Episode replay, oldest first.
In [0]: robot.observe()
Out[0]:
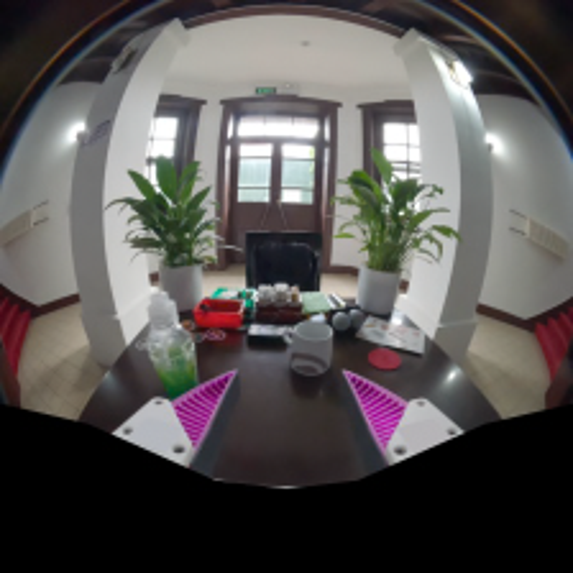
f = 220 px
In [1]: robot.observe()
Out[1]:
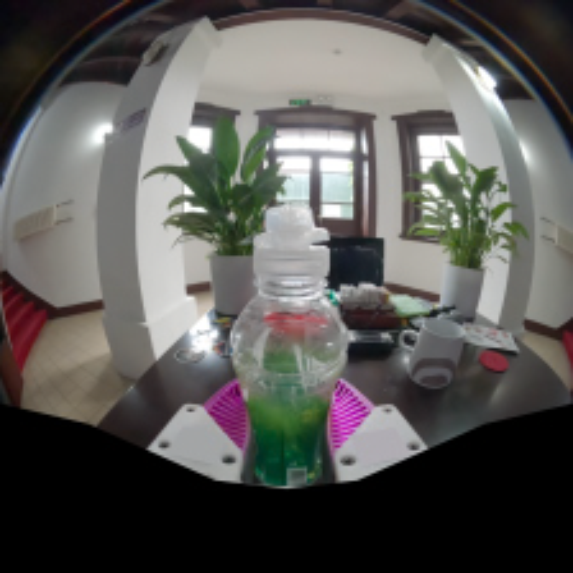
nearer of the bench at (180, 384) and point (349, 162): the bench at (180, 384)
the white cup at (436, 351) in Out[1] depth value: 27 cm
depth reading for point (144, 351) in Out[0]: 48 cm
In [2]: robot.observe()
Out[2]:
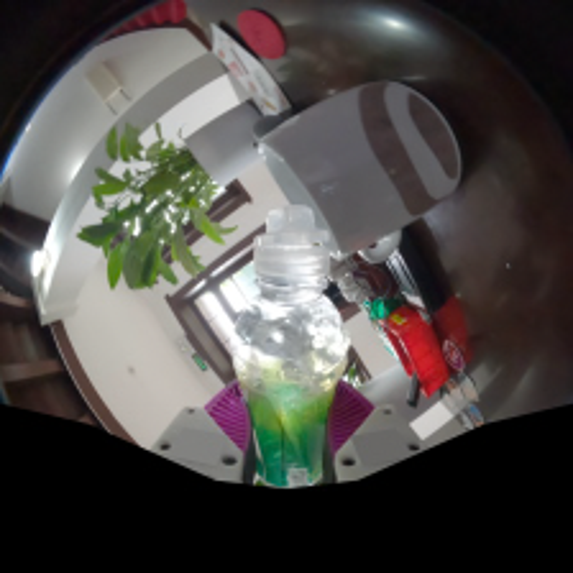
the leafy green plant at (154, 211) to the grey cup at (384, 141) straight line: 51 cm
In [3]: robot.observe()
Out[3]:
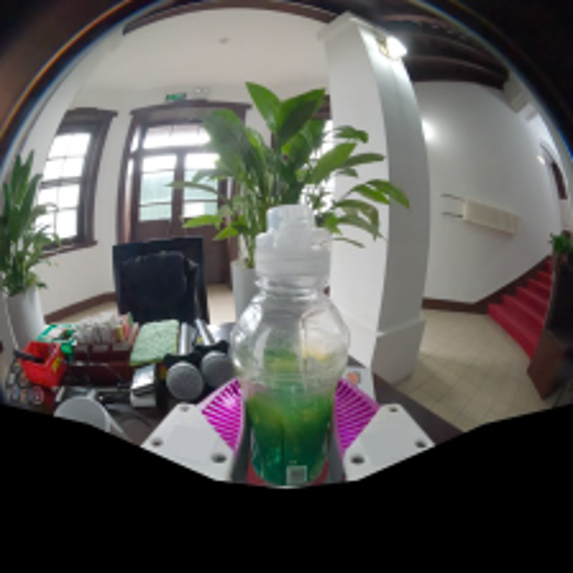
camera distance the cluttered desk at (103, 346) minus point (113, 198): -196 cm
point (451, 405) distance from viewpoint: 91 cm
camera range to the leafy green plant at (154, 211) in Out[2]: 43 cm
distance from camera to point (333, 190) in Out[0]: 332 cm
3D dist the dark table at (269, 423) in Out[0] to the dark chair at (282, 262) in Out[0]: 90 cm
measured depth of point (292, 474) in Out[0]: 23 cm
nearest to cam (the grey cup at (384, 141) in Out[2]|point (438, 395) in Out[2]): the grey cup at (384, 141) in Out[2]
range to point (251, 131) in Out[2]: 36 cm
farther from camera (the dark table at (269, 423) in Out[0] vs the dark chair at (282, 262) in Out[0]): the dark chair
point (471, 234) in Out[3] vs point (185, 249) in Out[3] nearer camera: point (185, 249) in Out[3]
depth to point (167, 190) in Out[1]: 113 cm
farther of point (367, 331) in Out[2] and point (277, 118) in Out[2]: point (367, 331) in Out[2]
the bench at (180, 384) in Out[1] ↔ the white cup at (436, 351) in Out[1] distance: 39 cm
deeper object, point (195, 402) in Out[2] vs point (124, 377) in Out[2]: point (195, 402) in Out[2]
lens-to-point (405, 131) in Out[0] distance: 255 cm
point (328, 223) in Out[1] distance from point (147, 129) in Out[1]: 321 cm
